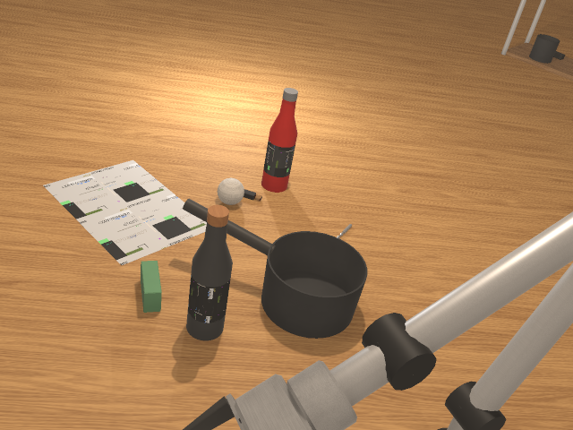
A straight line from the block at pixel (150, 286) to the bottle at pixel (281, 145) would be 0.4 m long.
The photo places the bottle at pixel (281, 145) at a depth of 1.2 m.
From the camera's viewpoint, the closer of the point at (175, 167) and the block at pixel (150, 286) is the block at pixel (150, 286).
Between the point at (261, 146) and the point at (233, 290), the more distant from the lens is the point at (261, 146).
The pot at pixel (307, 273) has a depth from the camera of 1.1 m.
From where the picture was taken, the point at (399, 35) is about 2.5 m away.
The depth of the point at (530, 237) is 1.3 m.
Measured point to point, the point at (96, 322) and the pot at pixel (307, 273) are 0.4 m apart.
